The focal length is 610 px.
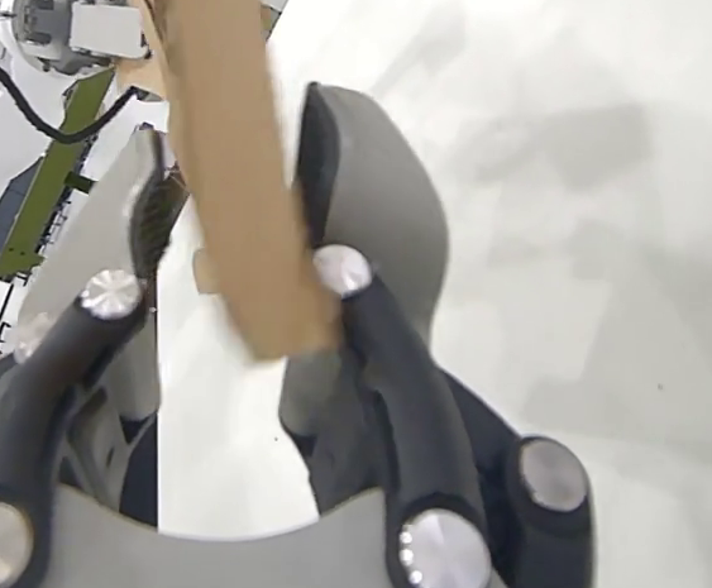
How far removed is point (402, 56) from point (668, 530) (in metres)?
0.294

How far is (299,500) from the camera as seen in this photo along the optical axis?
366mm

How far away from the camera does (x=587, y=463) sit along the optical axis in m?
0.226

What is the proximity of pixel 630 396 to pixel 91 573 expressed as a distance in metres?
0.191

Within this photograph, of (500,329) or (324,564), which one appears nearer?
(324,564)

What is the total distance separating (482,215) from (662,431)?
0.120 m

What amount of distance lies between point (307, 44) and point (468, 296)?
0.353 meters

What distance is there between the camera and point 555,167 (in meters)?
0.264

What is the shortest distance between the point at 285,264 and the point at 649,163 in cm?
18.6

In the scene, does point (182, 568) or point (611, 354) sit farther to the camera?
point (611, 354)

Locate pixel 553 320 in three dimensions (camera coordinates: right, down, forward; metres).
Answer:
(0.072, 0.009, 0.250)

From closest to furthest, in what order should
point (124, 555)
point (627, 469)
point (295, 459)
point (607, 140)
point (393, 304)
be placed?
point (124, 555) → point (393, 304) → point (627, 469) → point (607, 140) → point (295, 459)

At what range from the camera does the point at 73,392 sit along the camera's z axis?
0.249 feet

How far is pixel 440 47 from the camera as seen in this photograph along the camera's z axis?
0.355 m

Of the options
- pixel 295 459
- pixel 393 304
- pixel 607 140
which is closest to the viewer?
pixel 393 304

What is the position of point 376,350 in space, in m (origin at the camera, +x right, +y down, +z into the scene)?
(0.002, 0.007, 0.085)

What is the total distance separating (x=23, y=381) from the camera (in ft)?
0.238

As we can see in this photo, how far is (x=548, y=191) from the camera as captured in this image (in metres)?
0.265

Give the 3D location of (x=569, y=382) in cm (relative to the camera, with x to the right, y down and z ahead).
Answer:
(7.2, 2.9, 23.8)

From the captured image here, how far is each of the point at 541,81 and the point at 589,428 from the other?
0.149 m

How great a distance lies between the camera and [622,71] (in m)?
0.244

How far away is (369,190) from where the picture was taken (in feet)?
0.323

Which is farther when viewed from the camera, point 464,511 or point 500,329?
point 500,329
